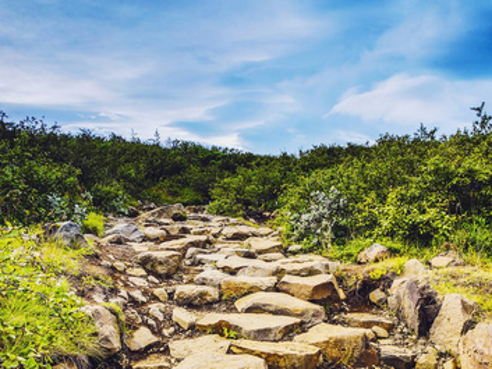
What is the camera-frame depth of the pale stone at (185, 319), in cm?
456.2
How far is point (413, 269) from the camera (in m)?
5.285
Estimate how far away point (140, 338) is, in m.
3.978
